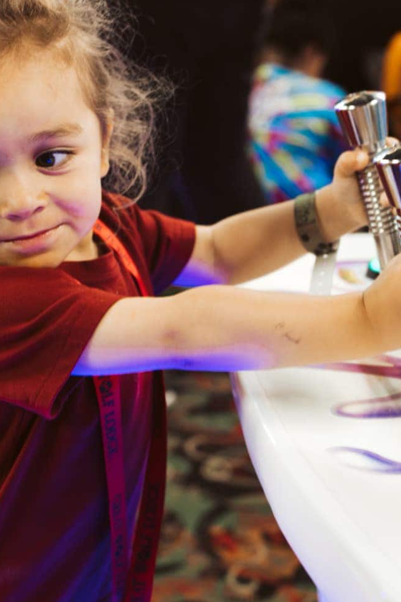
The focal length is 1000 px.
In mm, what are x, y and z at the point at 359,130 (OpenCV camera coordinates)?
(93, -101, 584)

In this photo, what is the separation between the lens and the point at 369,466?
1.55ft

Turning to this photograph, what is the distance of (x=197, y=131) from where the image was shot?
143 cm

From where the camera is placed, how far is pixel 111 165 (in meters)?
0.77

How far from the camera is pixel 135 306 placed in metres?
0.54

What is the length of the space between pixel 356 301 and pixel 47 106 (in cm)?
20

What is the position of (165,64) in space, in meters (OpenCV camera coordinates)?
(-0.05, -0.32, 1.31)

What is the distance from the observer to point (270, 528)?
1450mm

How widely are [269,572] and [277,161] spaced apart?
106cm

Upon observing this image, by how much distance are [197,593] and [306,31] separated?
6.21ft

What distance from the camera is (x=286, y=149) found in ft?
7.18

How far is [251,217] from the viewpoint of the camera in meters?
0.75

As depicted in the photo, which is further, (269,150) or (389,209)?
(269,150)

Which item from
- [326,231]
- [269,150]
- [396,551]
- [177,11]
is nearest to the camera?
[396,551]

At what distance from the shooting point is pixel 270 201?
6.14 ft

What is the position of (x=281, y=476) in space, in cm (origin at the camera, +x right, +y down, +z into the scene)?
(4, 8, 48)

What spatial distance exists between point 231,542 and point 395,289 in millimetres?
961

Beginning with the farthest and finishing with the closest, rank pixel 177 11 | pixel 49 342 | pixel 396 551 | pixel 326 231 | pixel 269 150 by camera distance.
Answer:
pixel 269 150 > pixel 177 11 > pixel 326 231 > pixel 49 342 > pixel 396 551

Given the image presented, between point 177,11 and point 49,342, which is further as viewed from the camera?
point 177,11

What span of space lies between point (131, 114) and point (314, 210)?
0.51 feet

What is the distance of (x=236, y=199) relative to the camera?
144 cm

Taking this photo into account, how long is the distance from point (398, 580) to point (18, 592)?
1.02 ft
